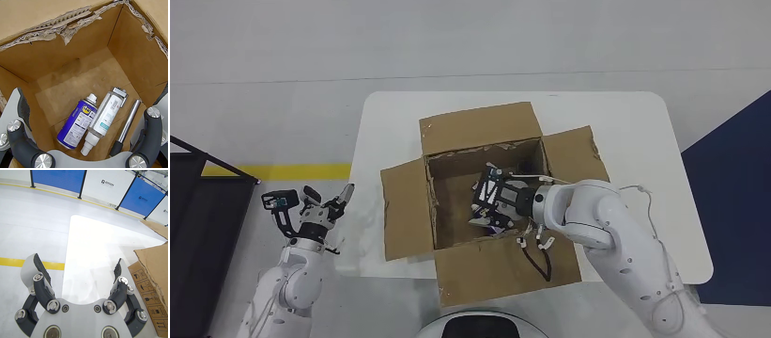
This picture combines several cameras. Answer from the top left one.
Roughly how long would you say the blue spray can at 77,123 is? (Unit: inches) Tell me briefly.
Around 4.4 in, longest side.
Compute the norm of the vector from the white pump bottle at 103,117 to the box at 135,45. (Unit: inches) Tell me briefly.
Close to 6.2 in.
Quick check: width of the blue spray can at 77,123? (Unit: inches) Tell me briefly.
My estimate is 1.7 in.
Does the blue spray can at 77,123 or the black handle at 129,121 sit farther from the camera? Tell me briefly.
the black handle
